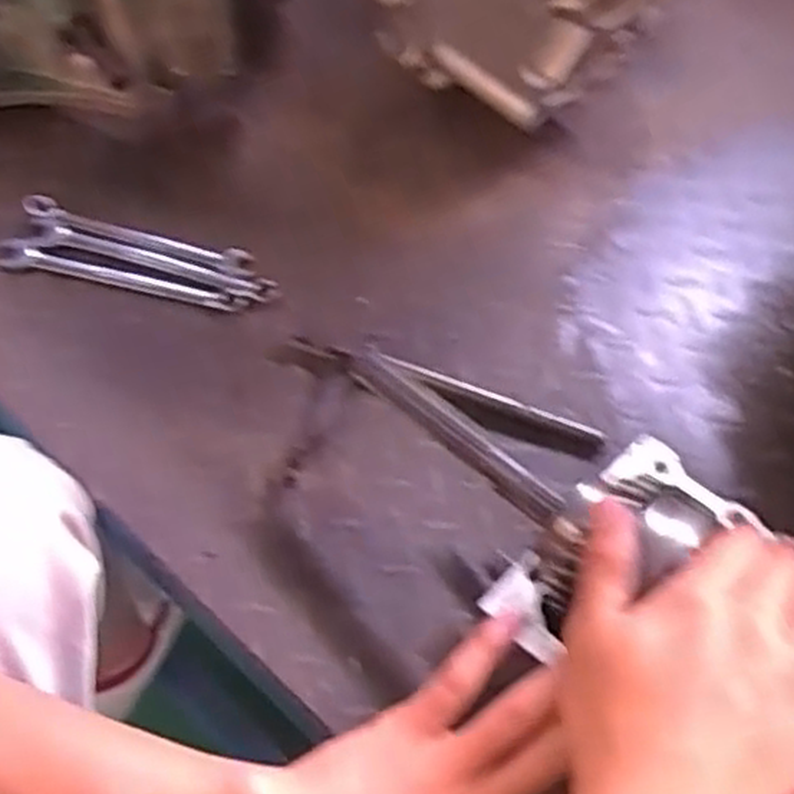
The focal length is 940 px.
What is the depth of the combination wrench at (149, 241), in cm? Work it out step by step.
Opposite edges: (21, 204), (253, 267)
Physical span parallel to the image plane ≈ 16.4 cm
Span in the image = √((253 - 21)² + (267 - 204)²) = 240 px
Distance = focal length × physical span / span in the image = 940 × 16.4 / 240 = 64.2 cm
